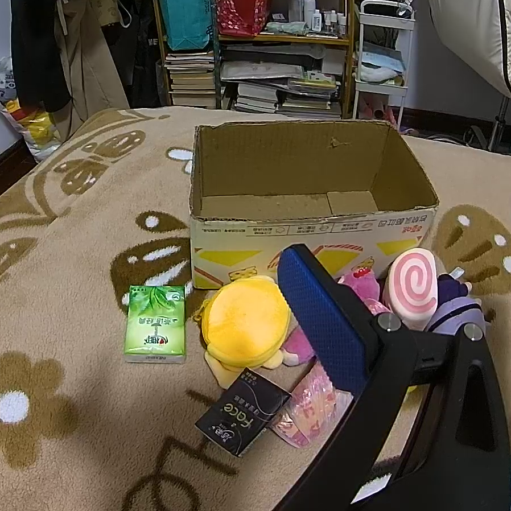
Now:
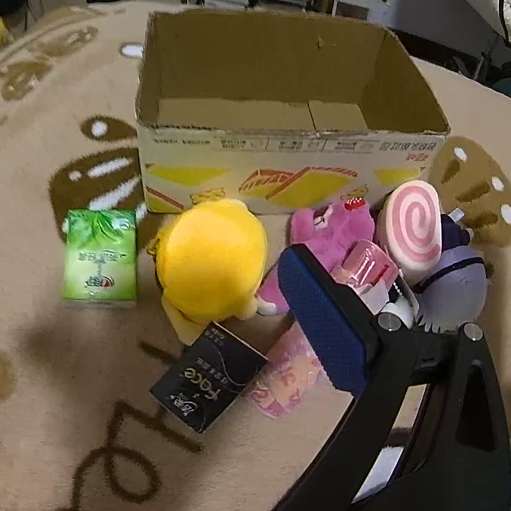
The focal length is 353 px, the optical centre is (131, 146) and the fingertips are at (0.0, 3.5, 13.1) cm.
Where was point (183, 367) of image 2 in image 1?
[222, 404]
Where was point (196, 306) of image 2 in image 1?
[232, 356]
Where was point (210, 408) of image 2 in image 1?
[245, 435]
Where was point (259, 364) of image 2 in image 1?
[285, 398]
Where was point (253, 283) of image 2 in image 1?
[279, 338]
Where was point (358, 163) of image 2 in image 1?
[362, 239]
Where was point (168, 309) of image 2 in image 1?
[210, 361]
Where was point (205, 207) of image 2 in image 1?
[240, 282]
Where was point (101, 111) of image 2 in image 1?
[152, 207]
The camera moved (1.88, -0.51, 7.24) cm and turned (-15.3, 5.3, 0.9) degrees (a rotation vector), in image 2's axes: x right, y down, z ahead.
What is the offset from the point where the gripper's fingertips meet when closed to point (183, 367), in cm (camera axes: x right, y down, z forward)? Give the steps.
Match in image 1: (222, 404)
Lens distortion: too large to triangulate
Estimated depth ≈ 18.6 cm
Right of the camera ≈ 3.2 cm
Down from the camera ≈ 13.8 cm
From the fingertips = (right, down, depth) - fingertips = (3.2, 13.8, 18.6) - (0.0, 3.5, 13.1) = (3.2, 10.3, 5.5) cm
Between the fingers? no
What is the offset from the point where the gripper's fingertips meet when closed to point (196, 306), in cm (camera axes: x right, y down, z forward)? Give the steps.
Match in image 1: (232, 356)
Lens distortion: too large to triangulate
Estimated depth ≈ 20.8 cm
Right of the camera ≈ 4.2 cm
Down from the camera ≈ 10.3 cm
From the fingertips = (right, down, depth) - fingertips = (4.2, 10.3, 20.8) - (0.0, 3.5, 13.1) = (4.2, 6.8, 7.7) cm
Between the fingers? no
